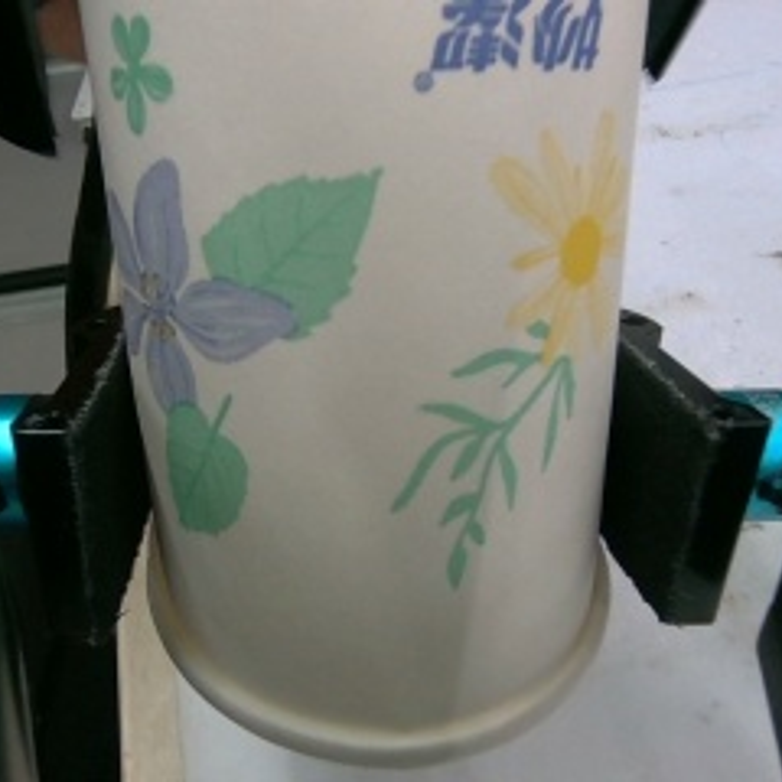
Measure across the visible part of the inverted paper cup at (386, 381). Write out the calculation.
True size ≈ 5.6 cm
Endpoints: (131, 381), (614, 381)
Apparent size = 614 − 131 = 483 px
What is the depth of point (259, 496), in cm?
7.7
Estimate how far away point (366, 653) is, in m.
0.080
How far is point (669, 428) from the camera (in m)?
0.078
